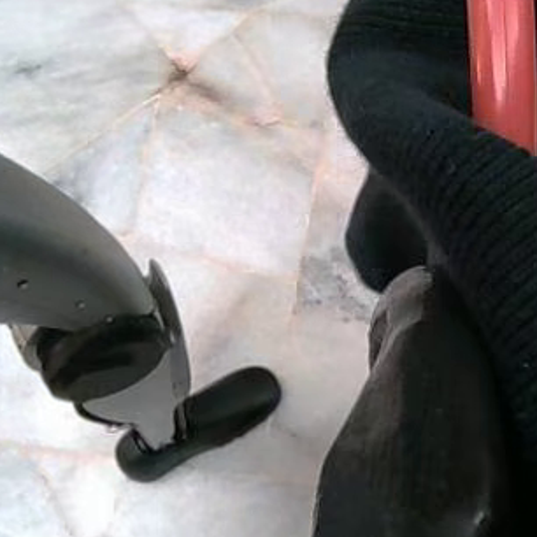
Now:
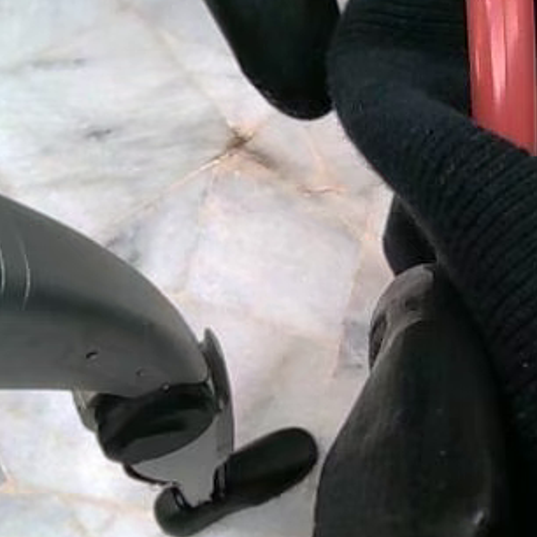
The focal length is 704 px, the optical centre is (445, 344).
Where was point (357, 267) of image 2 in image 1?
[312, 201]
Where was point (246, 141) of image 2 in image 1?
[188, 73]
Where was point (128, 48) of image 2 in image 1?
out of view
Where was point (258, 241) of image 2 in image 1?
[207, 178]
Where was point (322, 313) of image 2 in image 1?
[278, 249]
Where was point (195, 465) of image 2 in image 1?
[151, 404]
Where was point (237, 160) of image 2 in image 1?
[179, 94]
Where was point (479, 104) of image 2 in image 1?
on the gripper
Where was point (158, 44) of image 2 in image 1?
out of view
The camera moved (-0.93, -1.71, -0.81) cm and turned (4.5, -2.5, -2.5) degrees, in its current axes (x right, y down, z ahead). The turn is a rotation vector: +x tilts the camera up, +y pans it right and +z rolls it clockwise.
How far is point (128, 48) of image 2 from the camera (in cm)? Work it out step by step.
Match in image 1: out of view, so can't triangulate
Depth ≈ 110.0 cm
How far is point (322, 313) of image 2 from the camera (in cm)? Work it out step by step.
Match in image 1: (278, 249)
Lens distortion: small
With the camera's turn undone = (278, 249) rotated by (-4.5, 2.5, 2.5) degrees = (314, 299)
Parallax in y = 299 − 313 = -14 px
Pixels from centre = 299 − 344 = -45 px
Depth = (focal length × move down − pixels from centre × move ahead) / parallax = (704 × (-1.71) − (-45) × (-0.81)) / (-14) = (-1203.84 − 36.45) / (-14) = -1240.29 / (-14) = 88.6 cm
